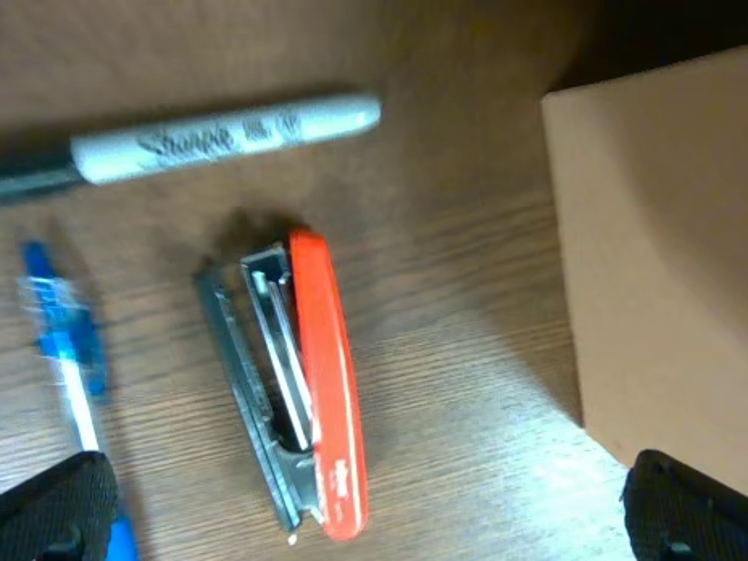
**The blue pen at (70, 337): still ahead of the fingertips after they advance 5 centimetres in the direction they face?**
yes

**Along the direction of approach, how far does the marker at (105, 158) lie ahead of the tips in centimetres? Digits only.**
7.6

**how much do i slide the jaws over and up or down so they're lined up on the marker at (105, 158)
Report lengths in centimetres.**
left 7.5; up 4.2

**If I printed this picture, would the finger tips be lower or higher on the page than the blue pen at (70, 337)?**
lower

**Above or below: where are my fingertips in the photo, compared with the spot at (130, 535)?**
above

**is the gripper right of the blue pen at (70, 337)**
yes

